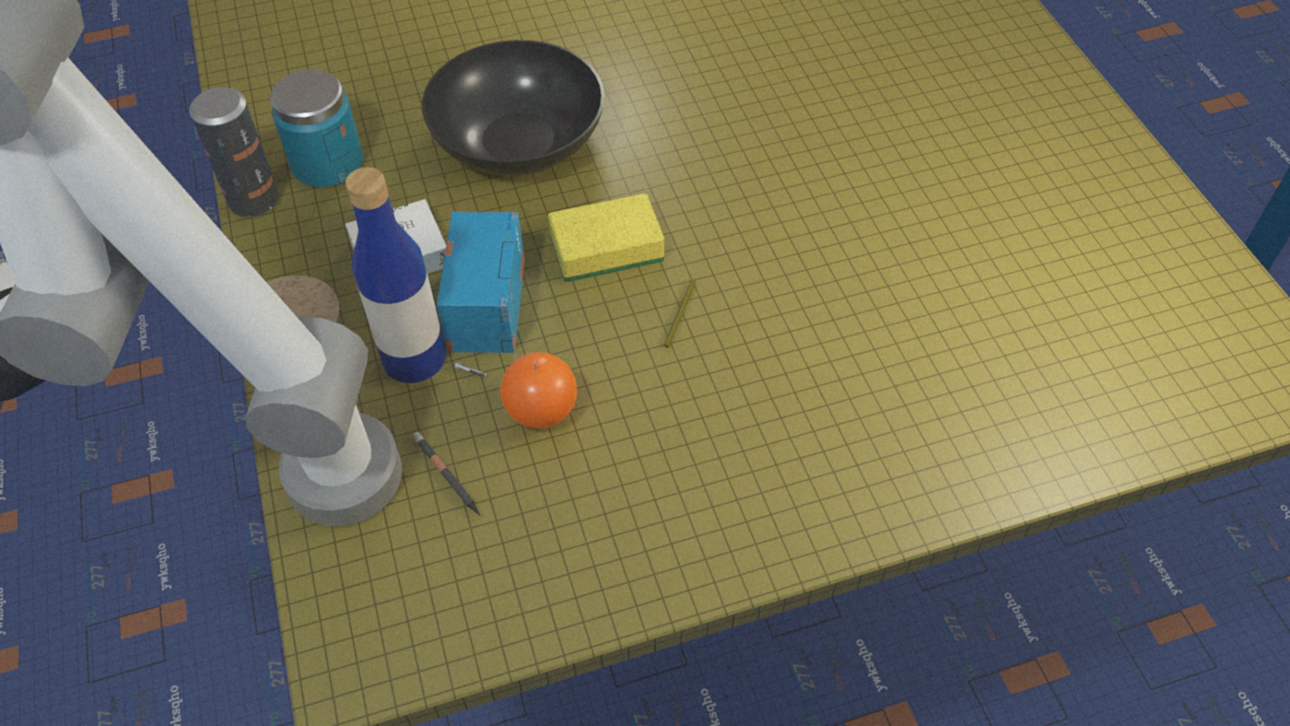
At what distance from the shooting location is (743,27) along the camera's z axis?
1410mm

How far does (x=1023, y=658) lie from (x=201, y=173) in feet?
5.923

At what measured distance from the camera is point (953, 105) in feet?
4.344

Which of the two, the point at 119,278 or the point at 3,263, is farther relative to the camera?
the point at 3,263

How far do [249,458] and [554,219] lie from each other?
1062mm

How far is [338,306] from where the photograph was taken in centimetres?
115.5

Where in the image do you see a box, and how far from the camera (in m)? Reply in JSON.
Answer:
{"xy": [481, 282], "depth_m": 1.084}

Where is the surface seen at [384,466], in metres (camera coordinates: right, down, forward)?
(-0.220, 0.088, 1.009)

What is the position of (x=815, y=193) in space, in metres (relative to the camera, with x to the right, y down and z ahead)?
(0.178, -0.178, 1.245)

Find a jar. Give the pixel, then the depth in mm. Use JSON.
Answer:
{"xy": [316, 127], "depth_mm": 1190}

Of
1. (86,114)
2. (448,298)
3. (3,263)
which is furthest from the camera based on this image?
(448,298)

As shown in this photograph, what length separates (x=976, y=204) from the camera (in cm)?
123.3

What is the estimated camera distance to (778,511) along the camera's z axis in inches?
40.12

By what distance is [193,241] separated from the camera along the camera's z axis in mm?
786

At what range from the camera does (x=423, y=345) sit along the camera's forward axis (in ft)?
3.508

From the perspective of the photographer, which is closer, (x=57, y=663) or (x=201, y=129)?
(x=201, y=129)

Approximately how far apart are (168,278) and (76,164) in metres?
0.103

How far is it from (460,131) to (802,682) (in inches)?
38.28

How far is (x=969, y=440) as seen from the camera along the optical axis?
106.0 centimetres
